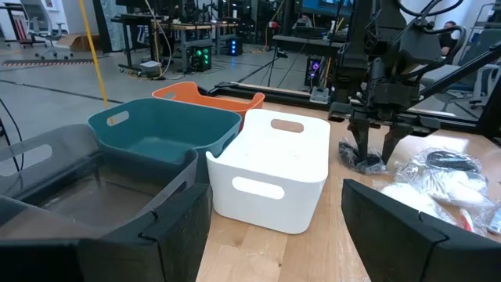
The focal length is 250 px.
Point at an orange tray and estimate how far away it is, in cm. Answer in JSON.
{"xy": [182, 91], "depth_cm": 57.3}
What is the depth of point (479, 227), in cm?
32.1
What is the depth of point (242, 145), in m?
0.403
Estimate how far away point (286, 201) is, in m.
0.275
